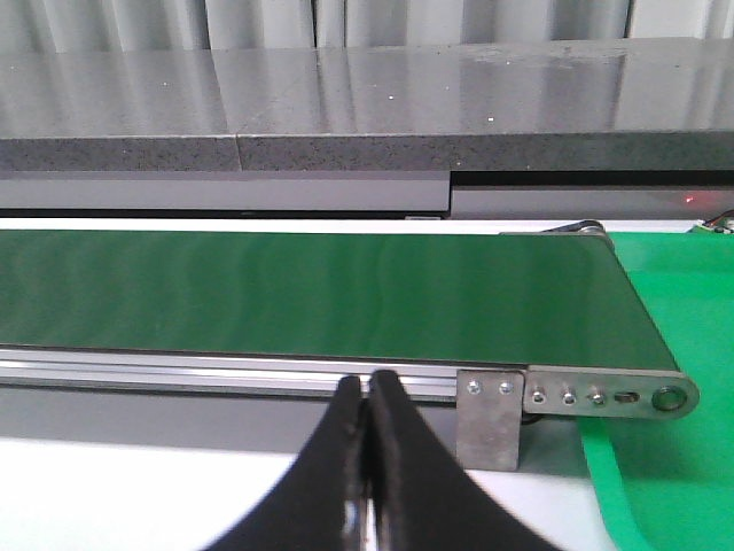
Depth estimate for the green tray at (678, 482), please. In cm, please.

Looks like 30.2 centimetres.

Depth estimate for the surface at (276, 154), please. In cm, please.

Looks like 58.8 centimetres.

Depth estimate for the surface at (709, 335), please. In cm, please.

Looks like 41.5 centimetres.

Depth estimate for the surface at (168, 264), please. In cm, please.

Looks like 39.9 centimetres.

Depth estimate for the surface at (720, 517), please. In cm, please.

Looks like 28.3 centimetres.

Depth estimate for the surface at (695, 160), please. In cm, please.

Looks like 54.6 centimetres.

